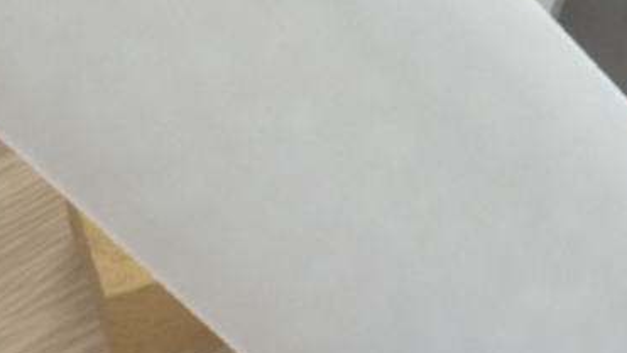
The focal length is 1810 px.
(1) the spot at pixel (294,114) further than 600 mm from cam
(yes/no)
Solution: no
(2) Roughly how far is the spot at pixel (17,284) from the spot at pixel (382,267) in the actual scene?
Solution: about 592 mm
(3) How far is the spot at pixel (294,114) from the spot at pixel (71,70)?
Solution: about 28 mm
